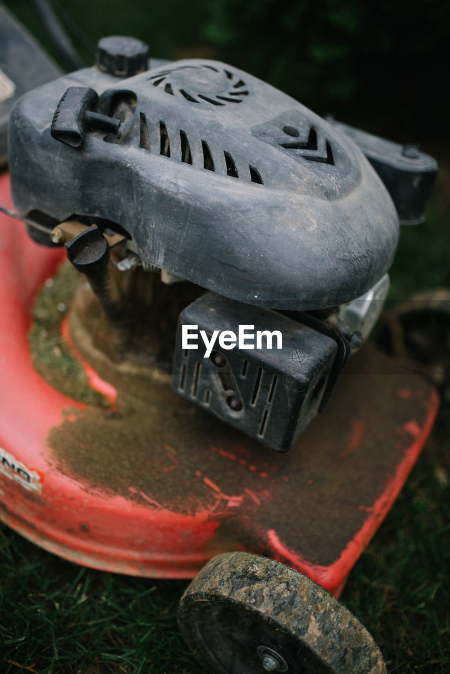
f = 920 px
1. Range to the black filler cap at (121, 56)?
roughly 0.826 m
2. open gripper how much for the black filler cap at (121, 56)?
roughly 0.046 m
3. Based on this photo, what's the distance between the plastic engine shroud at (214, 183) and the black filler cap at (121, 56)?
roughly 0.188 m
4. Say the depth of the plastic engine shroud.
roughly 0.720 m
